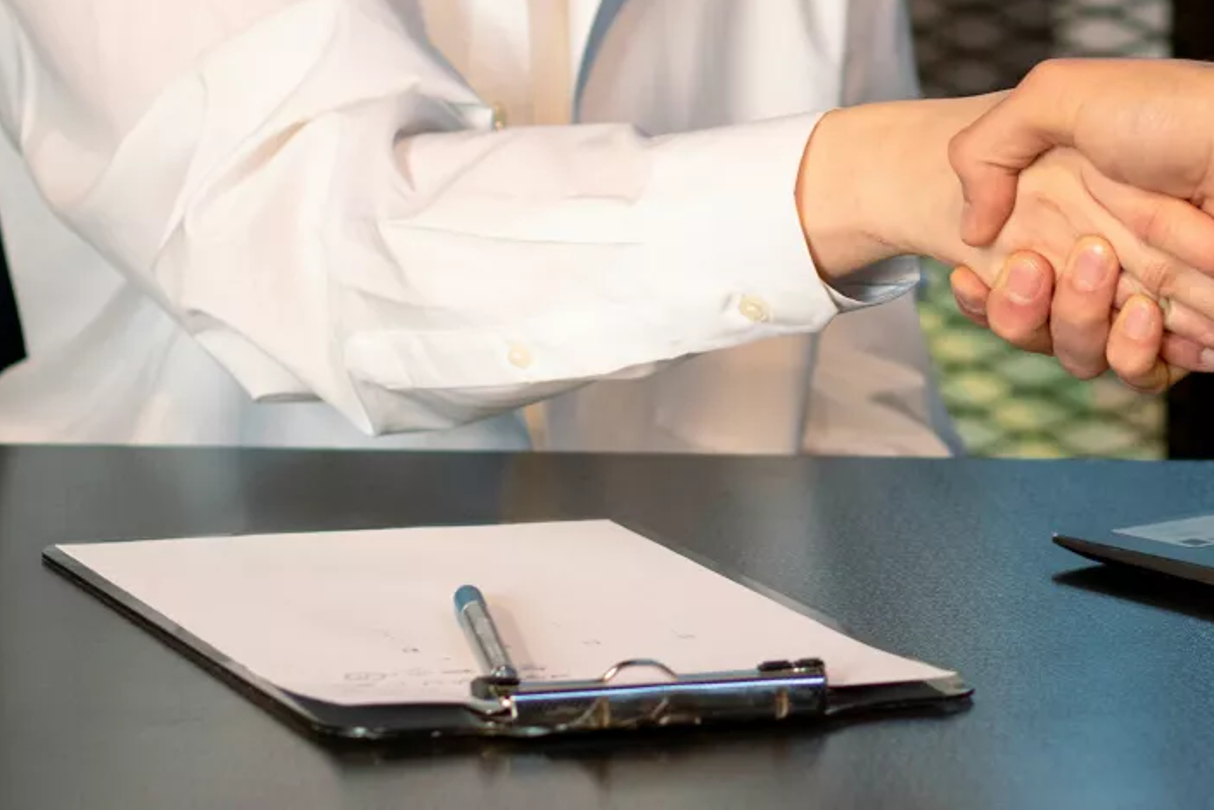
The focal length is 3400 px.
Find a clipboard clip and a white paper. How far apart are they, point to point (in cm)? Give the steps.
Clipboard clip: at (632, 696), depth ≈ 113.2 cm
White paper: at (415, 634), depth ≈ 123.9 cm
Offset in the image plane ≈ 9.2 cm
Depth offset = 123.9 - 113.2 = 10.7 cm
Straight-line distance = √(offset in the image plane² + depth offset²) = √(9.2² + 10.7²) = 14.1 cm
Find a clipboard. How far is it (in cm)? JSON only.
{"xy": [552, 696], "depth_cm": 113.2}
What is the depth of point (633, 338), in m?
1.69
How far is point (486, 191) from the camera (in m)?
1.68
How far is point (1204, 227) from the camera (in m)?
1.72
